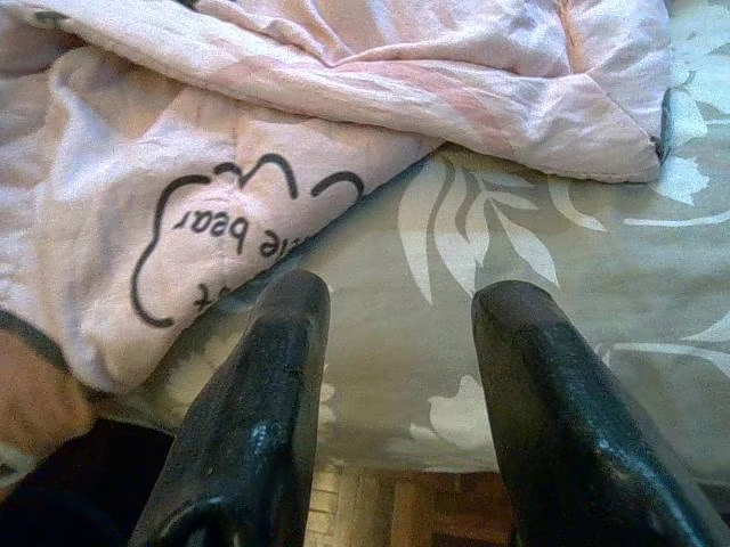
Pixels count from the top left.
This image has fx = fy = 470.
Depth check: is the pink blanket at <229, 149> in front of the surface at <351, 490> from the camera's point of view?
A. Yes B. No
A
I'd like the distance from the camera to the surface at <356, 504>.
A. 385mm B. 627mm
B
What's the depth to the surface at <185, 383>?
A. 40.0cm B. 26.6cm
B
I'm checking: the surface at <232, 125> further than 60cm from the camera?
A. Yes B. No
B
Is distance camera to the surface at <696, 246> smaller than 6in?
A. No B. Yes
A
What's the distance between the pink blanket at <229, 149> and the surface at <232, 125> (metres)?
0.014m
